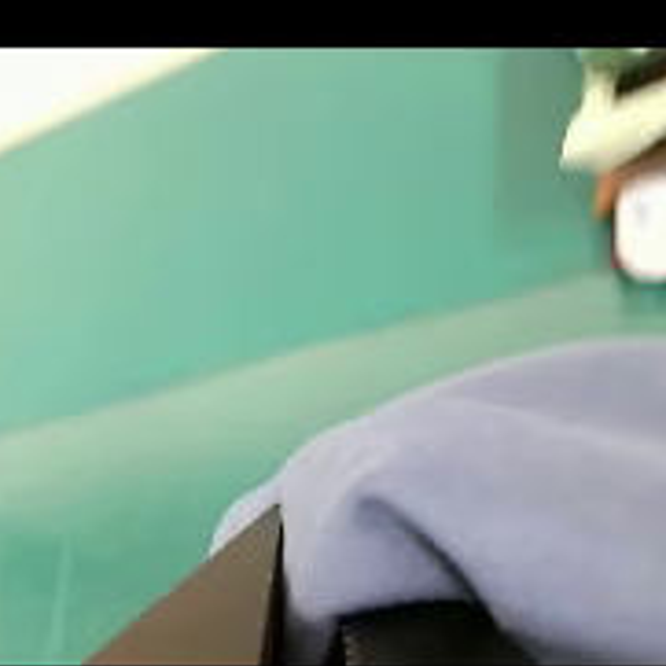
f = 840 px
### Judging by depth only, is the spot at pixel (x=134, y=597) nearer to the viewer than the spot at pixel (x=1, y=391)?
yep

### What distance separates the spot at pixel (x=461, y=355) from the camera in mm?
566 millimetres

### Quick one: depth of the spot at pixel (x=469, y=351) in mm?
565 millimetres

